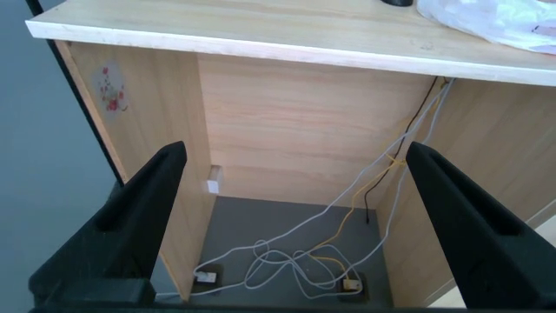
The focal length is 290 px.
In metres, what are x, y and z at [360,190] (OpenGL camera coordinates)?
(0.356, -0.123, -1.244)

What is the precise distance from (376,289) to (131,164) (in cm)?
99.8

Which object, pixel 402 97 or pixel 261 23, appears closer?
pixel 261 23

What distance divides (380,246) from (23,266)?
4.672 ft

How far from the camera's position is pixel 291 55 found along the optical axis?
1.064 feet

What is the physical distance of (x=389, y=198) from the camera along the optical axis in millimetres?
1196

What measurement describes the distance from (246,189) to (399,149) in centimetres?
65.7

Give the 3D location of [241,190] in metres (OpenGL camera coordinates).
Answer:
(-0.162, -0.130, -1.316)

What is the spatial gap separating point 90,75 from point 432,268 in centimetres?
97.2

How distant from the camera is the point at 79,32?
0.331 meters

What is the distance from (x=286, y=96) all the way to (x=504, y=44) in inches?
25.39

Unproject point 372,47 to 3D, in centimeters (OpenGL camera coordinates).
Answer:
(10.9, 13.2, -33.4)

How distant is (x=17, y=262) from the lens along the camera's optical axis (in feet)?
3.741

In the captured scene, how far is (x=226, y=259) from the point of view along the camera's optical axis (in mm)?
1157

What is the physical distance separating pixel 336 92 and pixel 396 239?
1.997ft

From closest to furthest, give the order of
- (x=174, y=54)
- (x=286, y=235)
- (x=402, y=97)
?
(x=174, y=54), (x=402, y=97), (x=286, y=235)

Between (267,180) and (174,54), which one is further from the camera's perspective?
(267,180)

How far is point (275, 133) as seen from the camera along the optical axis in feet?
3.512

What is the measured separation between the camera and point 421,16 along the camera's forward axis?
0.438 metres

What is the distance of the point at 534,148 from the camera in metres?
0.575

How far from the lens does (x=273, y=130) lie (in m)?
1.061

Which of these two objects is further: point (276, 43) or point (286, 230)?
point (286, 230)

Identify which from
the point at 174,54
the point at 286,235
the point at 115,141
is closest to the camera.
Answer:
the point at 115,141
